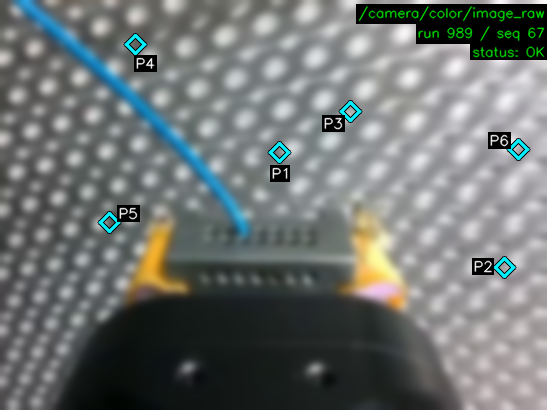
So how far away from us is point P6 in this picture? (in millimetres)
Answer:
About 245 millimetres.
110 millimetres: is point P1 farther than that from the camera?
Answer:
Yes.
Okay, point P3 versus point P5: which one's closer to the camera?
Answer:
Point P3.
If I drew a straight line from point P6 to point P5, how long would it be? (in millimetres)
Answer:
About 221 millimetres.
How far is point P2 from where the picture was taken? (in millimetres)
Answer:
About 268 millimetres.
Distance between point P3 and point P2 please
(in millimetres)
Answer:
About 113 millimetres.
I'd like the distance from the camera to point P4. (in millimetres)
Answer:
About 257 millimetres.
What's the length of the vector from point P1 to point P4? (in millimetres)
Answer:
About 90 millimetres.
